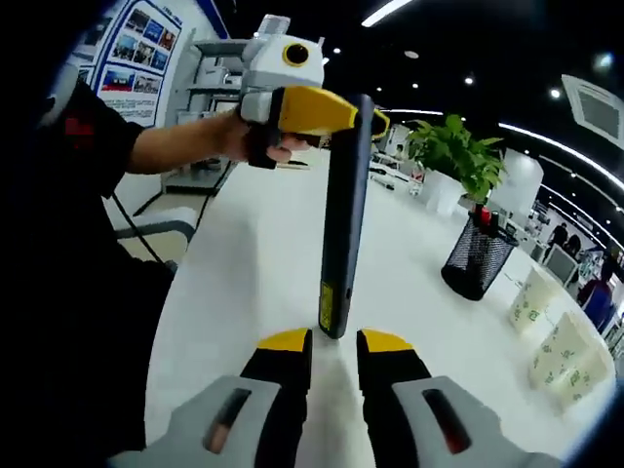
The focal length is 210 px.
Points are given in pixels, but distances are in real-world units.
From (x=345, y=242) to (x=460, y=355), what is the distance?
15.6 cm

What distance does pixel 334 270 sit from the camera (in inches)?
3.84

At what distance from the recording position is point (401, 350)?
0.265 feet

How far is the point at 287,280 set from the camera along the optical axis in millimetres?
131

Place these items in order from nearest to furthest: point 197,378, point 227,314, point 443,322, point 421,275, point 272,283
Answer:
1. point 197,378
2. point 227,314
3. point 272,283
4. point 443,322
5. point 421,275

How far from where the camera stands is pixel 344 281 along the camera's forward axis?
99mm

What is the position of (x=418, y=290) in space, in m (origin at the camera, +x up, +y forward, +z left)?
(-0.045, 0.164, -0.081)

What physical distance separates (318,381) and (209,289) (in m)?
0.08

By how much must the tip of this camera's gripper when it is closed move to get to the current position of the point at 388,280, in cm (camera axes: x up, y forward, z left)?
(2.1, 3.3, -3.9)

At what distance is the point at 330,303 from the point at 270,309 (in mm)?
37

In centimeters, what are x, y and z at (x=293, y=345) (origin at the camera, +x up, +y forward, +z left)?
(-5.0, 8.6, 1.5)

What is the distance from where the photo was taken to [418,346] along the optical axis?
0.13 metres

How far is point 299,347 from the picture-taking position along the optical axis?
8.5cm

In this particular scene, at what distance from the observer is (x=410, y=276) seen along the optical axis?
17.1 centimetres

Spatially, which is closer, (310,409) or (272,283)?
(310,409)

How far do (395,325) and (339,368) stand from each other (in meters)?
0.05

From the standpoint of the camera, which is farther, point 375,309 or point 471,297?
point 471,297

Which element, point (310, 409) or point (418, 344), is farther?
point (418, 344)

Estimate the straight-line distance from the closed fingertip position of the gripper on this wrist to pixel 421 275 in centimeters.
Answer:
9.4

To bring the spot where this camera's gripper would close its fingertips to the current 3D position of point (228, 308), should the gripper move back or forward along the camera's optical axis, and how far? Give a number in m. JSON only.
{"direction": "back", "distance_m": 0.023}

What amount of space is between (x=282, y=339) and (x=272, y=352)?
0.036 ft

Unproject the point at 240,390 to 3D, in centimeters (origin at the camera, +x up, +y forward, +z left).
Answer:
(-5.2, 5.1, 2.9)

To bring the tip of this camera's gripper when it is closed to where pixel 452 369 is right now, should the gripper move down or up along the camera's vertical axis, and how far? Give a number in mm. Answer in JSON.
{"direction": "down", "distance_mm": 54}

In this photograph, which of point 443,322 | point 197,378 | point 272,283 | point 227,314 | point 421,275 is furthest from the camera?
point 421,275

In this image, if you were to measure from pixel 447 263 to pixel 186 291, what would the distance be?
0.808ft

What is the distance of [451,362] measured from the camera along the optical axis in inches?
4.95

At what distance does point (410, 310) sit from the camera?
0.15 metres
